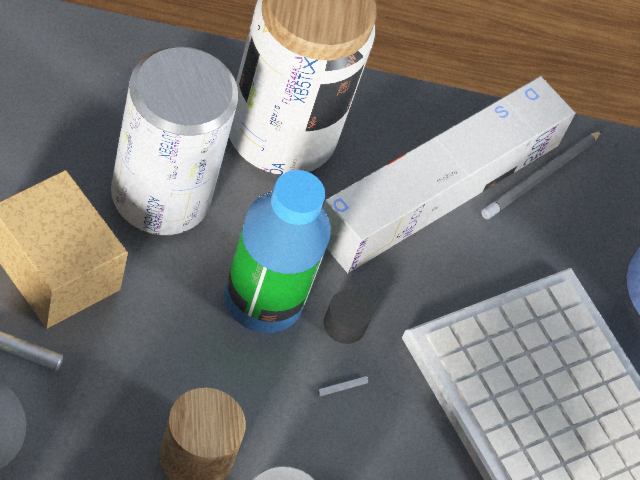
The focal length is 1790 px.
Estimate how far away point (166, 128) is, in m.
1.062
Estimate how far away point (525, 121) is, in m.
1.218
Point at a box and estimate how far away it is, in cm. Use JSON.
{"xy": [59, 249], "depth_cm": 108.8}
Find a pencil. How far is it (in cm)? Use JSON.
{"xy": [539, 175], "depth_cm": 124.0}
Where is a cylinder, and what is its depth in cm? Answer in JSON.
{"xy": [202, 436], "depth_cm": 104.1}
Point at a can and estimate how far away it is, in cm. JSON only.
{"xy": [172, 139], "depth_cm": 106.8}
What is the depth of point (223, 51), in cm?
125.2
